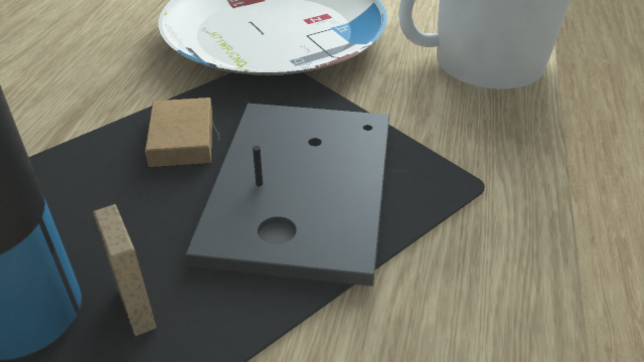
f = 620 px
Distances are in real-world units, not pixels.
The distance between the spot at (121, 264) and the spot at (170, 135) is 14cm.
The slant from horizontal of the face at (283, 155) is 0 degrees.
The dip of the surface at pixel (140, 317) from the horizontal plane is 90 degrees.
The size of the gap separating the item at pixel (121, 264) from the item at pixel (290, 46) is 17cm.
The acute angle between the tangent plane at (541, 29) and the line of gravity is 3 degrees.
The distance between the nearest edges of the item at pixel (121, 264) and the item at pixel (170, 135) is 9cm.
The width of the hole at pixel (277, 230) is 2cm.
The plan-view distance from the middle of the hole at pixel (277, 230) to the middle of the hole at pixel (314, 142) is 8cm.
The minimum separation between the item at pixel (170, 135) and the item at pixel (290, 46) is 3cm.
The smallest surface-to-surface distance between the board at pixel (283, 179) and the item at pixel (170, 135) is 1cm.
